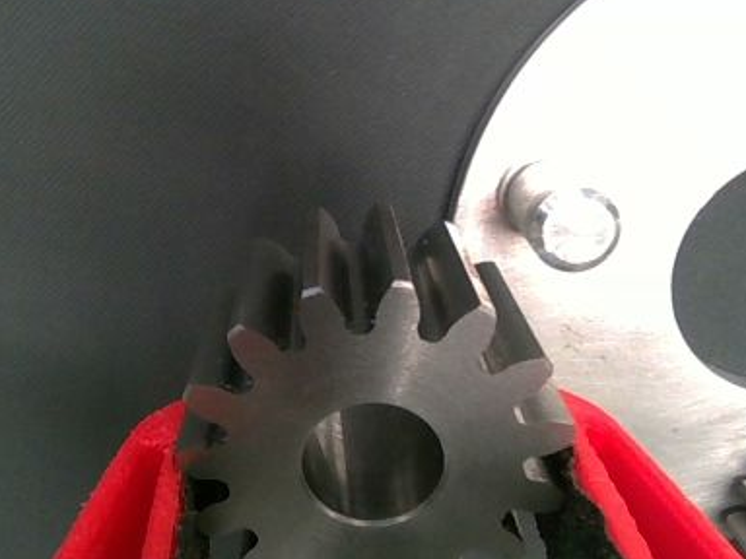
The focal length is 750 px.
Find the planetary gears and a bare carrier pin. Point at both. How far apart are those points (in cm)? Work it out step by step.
Planetary gears: at (375, 431), depth ≈ 8.9 cm
Bare carrier pin: at (560, 224), depth ≈ 13.0 cm
Difference across the image ≈ 4.4 cm
Depth difference = 13.0 - 8.9 = 4.1 cm
Total distance = sqrt(difference across the image^2 + depth difference^2) = sqrt(4.4^2 + 4.1^2) = 6.0 cm
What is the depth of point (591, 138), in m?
0.139
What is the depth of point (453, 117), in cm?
14.5
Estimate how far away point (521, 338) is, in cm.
7.8
